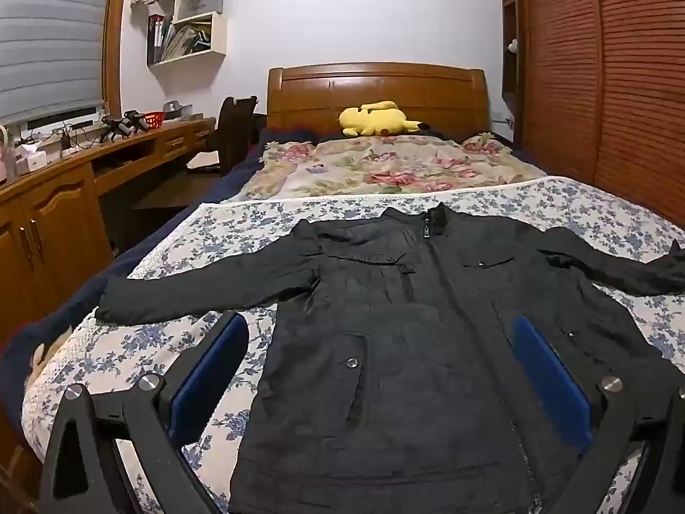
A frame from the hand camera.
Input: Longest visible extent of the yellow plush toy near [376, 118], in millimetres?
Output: 393 millimetres
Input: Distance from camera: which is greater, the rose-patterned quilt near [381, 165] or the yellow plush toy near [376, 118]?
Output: the yellow plush toy
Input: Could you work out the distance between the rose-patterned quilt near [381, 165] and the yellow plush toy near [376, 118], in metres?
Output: 0.506 metres
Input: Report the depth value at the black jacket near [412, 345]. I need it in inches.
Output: 14.8 inches
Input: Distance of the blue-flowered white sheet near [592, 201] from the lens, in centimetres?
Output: 78.2 centimetres
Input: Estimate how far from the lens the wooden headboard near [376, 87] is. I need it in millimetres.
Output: 1853 millimetres
